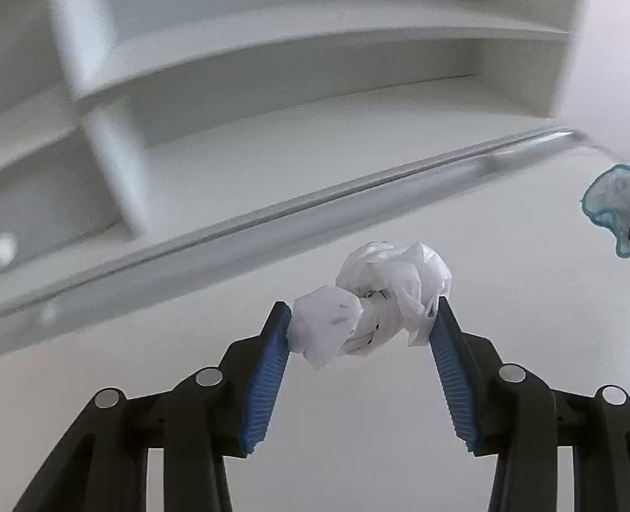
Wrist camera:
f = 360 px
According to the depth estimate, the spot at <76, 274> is 9.8 inches from the camera.
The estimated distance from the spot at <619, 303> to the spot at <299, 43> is 12.3 inches.
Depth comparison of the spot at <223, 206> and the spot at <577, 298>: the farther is the spot at <223, 206>.
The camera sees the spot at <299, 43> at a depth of 8.4 inches.
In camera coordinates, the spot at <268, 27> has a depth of 9.6 inches.
